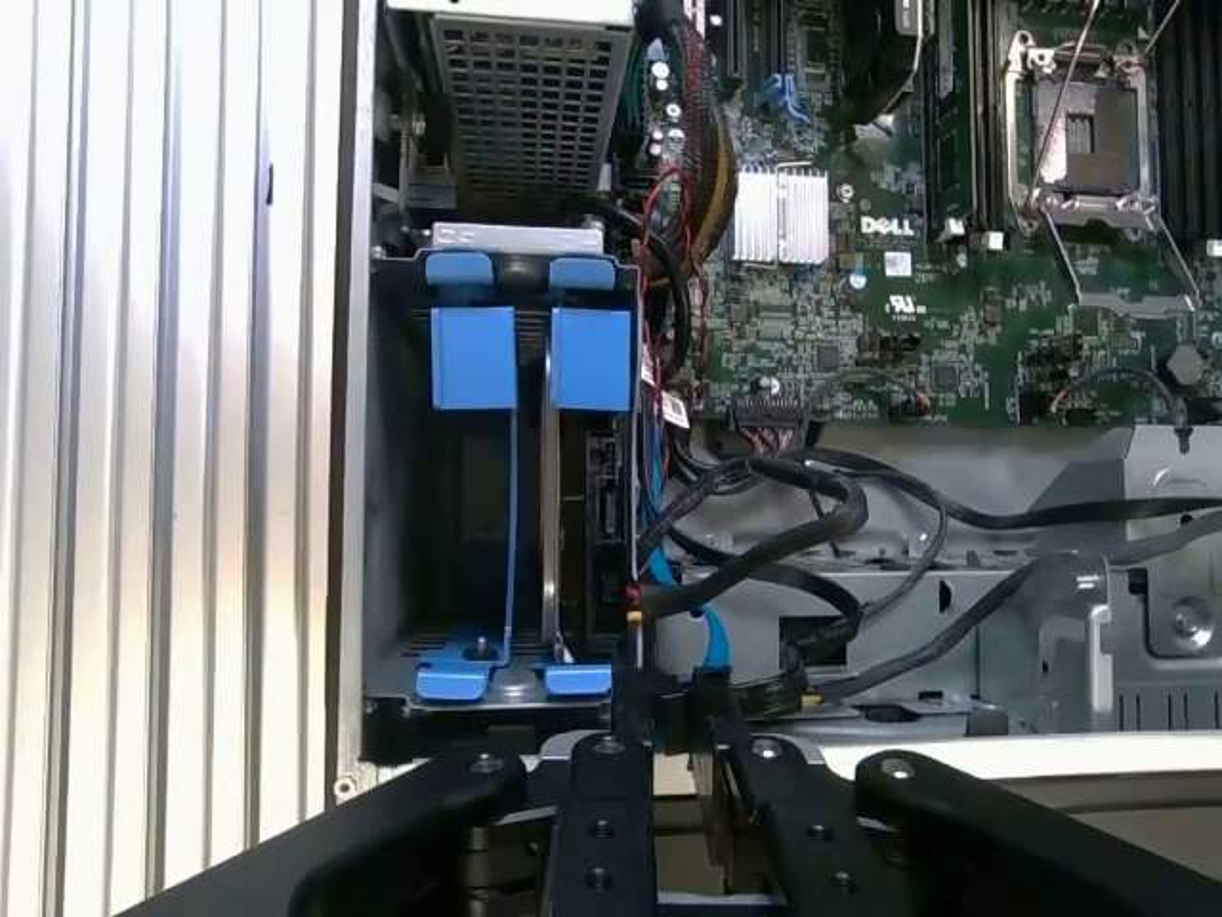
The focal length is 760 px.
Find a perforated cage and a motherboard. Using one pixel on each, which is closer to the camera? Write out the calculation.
Perforated cage: pixel (531, 86), depth ~ 21.8 cm
Motherboard: pixel (930, 281), depth ~ 35.5 cm
Comparison: 21.8 < 35.5
Closer to the camera: perforated cage
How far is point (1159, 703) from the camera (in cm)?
27.0
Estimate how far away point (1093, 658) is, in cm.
20.6
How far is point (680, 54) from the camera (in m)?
0.27
